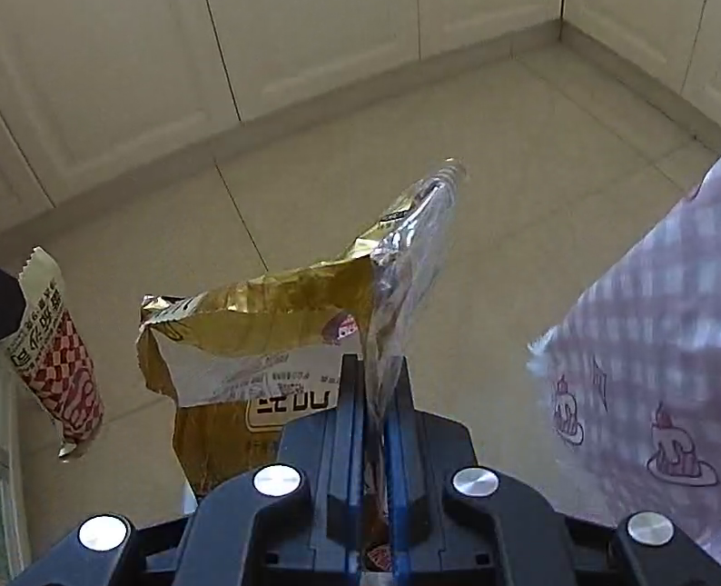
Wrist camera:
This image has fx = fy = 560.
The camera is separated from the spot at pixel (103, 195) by 41.9 inches.
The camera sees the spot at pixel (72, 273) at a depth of 39.9 inches.
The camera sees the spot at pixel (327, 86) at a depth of 44.6 inches.
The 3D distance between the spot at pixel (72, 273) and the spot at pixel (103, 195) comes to 6.9 inches.
